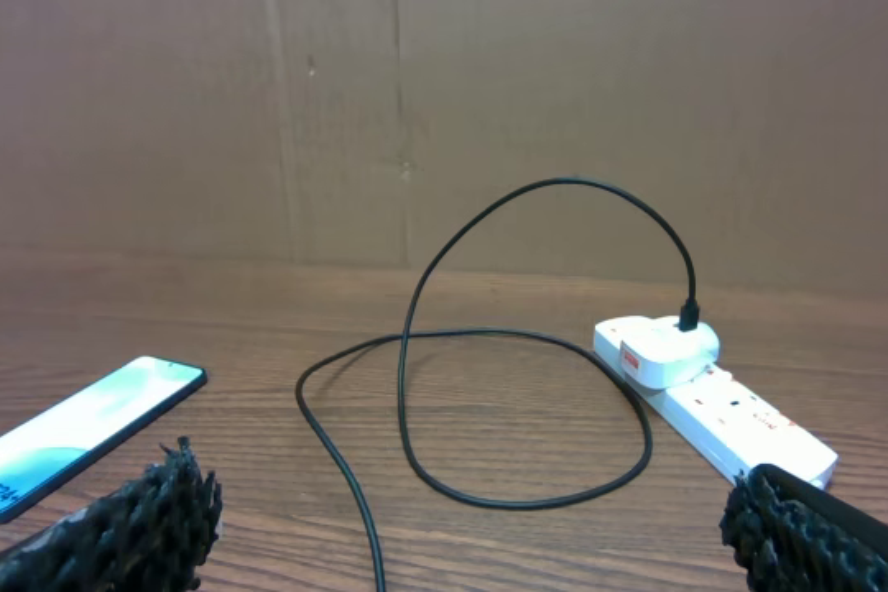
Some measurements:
**Question:** How much more must the gripper move forward for its fingers to be level with the phone? Reply in plain English.
**Answer:** For the fingertips to be even with the phone, the arm must advance 185 millimetres.

**Question:** For alignment with the phone, is a left correction of the hand required? (yes/no)
**Answer:** yes

